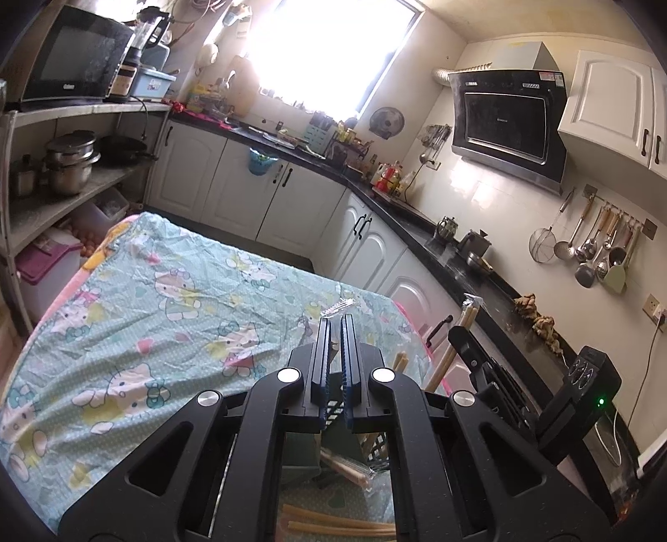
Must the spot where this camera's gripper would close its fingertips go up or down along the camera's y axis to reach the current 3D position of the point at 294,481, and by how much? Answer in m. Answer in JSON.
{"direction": "down", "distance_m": 0.192}

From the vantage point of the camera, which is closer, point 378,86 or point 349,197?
point 349,197

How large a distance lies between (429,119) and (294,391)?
2.483 metres

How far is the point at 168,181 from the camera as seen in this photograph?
1323 mm

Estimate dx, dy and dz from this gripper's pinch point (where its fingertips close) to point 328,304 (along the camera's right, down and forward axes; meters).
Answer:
(-0.011, 0.054, 0.457)

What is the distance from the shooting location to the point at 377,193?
4.582 feet

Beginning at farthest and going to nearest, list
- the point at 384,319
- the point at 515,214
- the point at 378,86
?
the point at 378,86 → the point at 515,214 → the point at 384,319

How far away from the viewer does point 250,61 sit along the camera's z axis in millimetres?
1437

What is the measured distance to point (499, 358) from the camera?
19.61 inches

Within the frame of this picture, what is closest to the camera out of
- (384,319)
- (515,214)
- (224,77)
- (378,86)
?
(384,319)

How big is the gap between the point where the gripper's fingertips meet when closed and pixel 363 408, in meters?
0.064

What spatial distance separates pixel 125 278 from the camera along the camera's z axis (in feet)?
1.110

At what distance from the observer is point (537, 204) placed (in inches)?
37.30

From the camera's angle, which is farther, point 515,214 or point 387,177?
point 387,177

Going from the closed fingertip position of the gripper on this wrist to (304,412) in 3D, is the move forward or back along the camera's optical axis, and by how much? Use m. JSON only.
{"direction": "back", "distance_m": 0.065}

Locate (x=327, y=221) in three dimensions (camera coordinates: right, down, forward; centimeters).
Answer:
(-3.5, -30.6, 173.8)

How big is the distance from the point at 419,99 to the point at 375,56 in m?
0.569

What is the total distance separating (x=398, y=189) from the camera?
186.3 centimetres

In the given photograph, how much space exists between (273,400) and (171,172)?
1703 millimetres

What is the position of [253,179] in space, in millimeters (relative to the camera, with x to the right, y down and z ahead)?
(-487, -531, 1468)

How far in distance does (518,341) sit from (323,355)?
2.086 feet

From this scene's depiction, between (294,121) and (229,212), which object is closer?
(229,212)

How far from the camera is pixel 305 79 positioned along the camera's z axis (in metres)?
1.706

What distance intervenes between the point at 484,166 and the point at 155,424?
5.892ft

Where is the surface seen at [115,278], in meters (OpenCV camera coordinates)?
(-0.374, 0.022, 0.323)

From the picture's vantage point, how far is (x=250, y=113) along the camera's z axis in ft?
5.571

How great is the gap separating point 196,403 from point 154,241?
0.524 m
